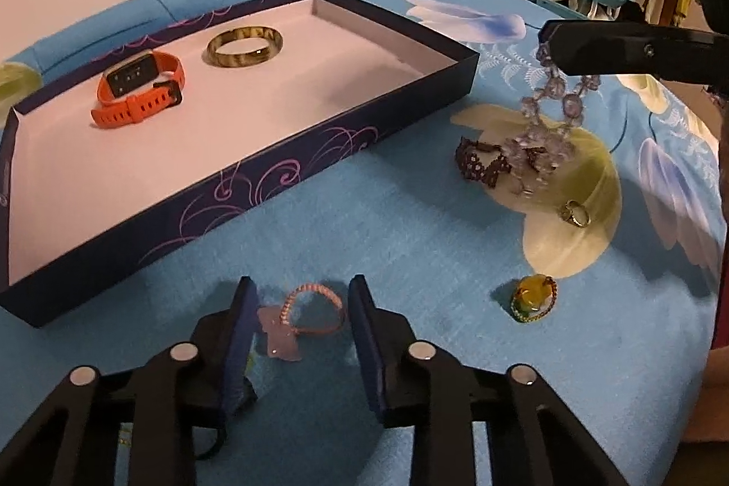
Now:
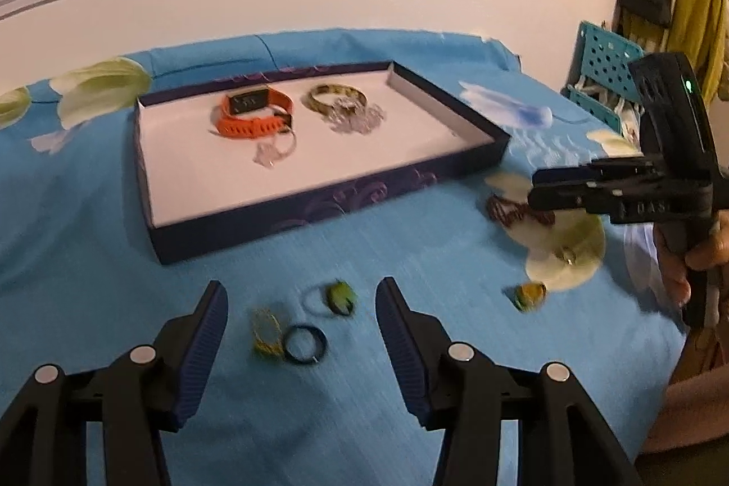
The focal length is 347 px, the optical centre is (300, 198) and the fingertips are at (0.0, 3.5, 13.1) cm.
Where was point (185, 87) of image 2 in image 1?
[63, 77]
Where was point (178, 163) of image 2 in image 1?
[47, 183]
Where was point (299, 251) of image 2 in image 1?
[183, 283]
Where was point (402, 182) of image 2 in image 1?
[327, 149]
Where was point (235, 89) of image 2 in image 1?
[116, 64]
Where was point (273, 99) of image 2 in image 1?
[162, 64]
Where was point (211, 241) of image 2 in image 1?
[73, 292]
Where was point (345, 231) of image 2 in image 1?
[247, 238]
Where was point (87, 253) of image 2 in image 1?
out of view
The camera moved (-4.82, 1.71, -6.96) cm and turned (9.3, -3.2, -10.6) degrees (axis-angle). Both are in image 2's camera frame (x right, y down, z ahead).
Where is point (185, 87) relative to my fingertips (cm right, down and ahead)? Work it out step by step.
In image 1: (63, 77)
Lens distortion: too large to triangulate
Estimated depth ≈ 30.7 cm
Right of the camera ≈ -11.0 cm
Down from the camera ≈ -10.6 cm
From the fingertips = (right, down, depth) − fingertips = (-11.0, -10.6, 30.7) − (0.0, 3.5, 13.1) = (-11.0, -14.1, 17.6) cm
Between the fingers? no
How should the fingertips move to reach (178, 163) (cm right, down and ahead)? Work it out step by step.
In image 1: (47, 183)
Lens distortion: too large to triangulate
Estimated depth ≈ 25.8 cm
Right of the camera ≈ -9.5 cm
Down from the camera ≈ -2.8 cm
From the fingertips = (right, down, depth) − fingertips = (-9.5, -2.8, 25.8) − (0.0, 3.5, 13.1) = (-9.5, -6.3, 12.7) cm
Between the fingers? no
